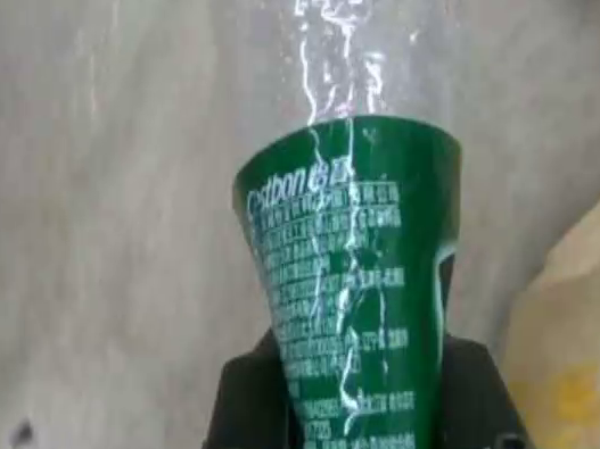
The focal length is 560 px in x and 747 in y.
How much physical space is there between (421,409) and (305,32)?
56mm

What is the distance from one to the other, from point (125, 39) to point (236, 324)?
0.507 ft

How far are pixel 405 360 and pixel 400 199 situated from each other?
21mm

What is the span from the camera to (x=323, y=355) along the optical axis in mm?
99

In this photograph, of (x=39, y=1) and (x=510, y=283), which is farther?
(x=39, y=1)

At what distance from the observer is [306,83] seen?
106 millimetres

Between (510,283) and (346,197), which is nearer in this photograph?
(346,197)

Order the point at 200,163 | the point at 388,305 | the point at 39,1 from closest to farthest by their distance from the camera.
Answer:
the point at 388,305, the point at 200,163, the point at 39,1

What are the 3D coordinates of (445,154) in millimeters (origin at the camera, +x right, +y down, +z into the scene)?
(27, -10, 106)

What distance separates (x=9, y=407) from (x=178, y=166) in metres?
0.129

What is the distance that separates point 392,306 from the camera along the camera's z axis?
0.097 metres

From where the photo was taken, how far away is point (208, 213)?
30.0cm

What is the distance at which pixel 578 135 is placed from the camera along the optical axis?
0.280m

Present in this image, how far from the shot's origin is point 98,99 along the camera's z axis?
33.5 cm

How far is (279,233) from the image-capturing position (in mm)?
105

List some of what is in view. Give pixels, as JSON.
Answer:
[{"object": "clear green-labelled plastic bottle", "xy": [354, 337]}]

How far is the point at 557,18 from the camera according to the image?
30.0cm

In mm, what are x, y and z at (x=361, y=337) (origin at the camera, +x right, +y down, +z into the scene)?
(11, 15, 97)
